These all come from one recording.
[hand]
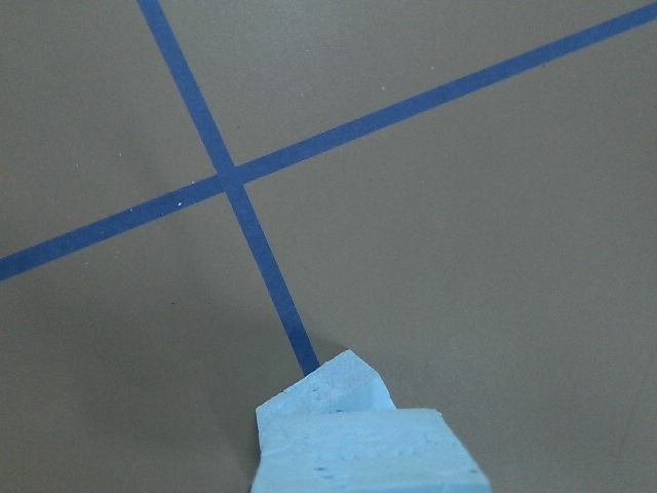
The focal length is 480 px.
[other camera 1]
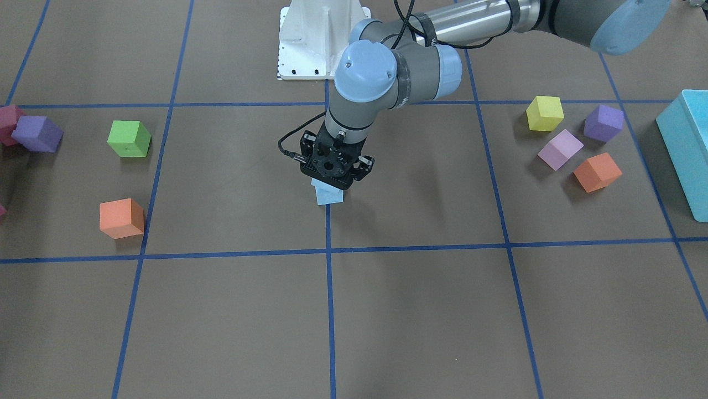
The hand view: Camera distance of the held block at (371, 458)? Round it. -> About 15 cm.
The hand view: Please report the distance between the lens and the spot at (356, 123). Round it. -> About 26 cm.
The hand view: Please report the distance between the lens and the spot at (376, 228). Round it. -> About 27 cm.
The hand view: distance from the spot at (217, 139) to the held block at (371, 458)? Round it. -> About 17 cm.
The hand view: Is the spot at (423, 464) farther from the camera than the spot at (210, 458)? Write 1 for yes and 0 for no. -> 0
